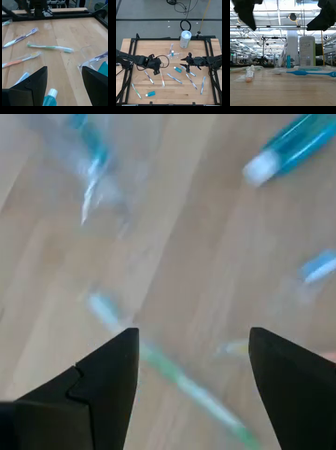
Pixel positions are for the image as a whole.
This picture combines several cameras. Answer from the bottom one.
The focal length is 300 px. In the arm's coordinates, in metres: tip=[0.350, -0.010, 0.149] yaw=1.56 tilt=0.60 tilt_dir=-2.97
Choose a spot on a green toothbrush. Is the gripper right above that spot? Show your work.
Green toothbrush: at (172, 377)
Where the gripper would land: (200, 351)
Gap right in the picture ≈ -0.025 m
Gap up in the picture ≈ -0.021 m
Picture right, in the arm's axes = (cos(yaw), sin(yaw)) = (cos(1.56), sin(1.56)) = (0.011, 1.000)
Picture up, in the arm's axes = (-sin(yaw), cos(yaw)) = (-1.000, 0.011)
Move = gap right * picture right + gap up * picture up = -0.025 * (0.011, 1.000) + (-0.021) * (-1.000, 0.011) = (0.021, -0.025) m
Goal = tip + move = (0.350, -0.010) + (0.021, -0.025) = (0.371, -0.035) m
Distance to move = sqrt(0.021^2 + (-0.025)^2) = 0.033 m
Lined up (within 0.02 m)? 0.033 >= 0.02, so no
